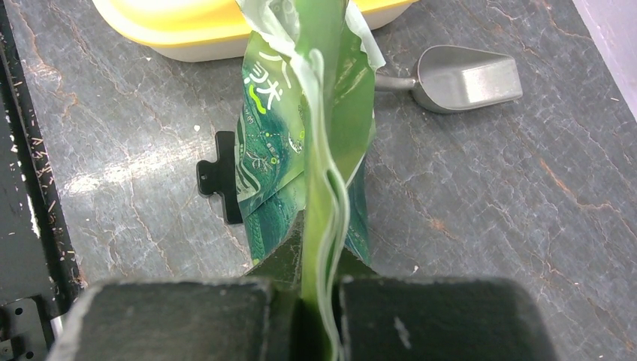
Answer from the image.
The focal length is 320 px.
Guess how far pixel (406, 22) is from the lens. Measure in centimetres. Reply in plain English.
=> Relative to the camera, pixel (406, 22) sits at a depth of 41.9 cm.
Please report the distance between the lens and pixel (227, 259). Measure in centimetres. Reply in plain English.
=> By my estimate, pixel (227, 259) is 33.6 cm from the camera.
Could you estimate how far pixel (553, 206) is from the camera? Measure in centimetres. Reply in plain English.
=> Along the camera's viewing axis, pixel (553, 206) is 40.0 cm out.
